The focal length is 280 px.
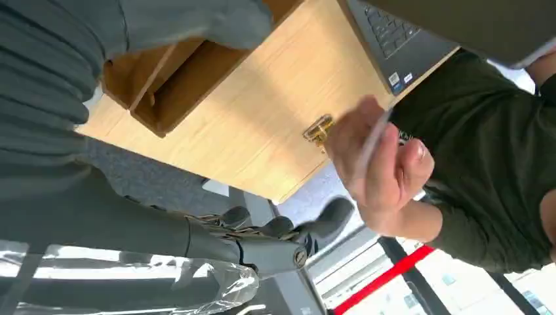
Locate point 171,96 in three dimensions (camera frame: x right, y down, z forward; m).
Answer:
(-0.098, -0.057, 0.259)

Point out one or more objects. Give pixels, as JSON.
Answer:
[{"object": "card", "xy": [372, 142]}]

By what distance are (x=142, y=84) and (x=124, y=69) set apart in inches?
1.77

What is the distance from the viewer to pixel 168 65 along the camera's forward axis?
277 millimetres

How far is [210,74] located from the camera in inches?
9.13

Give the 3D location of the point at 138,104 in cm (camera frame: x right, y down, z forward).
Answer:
(-12.1, -4.7, 24.3)

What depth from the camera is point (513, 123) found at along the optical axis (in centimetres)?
56.6

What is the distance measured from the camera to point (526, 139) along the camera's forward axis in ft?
1.796

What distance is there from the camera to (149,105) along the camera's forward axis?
0.263m

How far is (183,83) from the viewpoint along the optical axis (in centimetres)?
25.7

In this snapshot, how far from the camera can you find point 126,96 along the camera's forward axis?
0.233 m

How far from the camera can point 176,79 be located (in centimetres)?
27.0
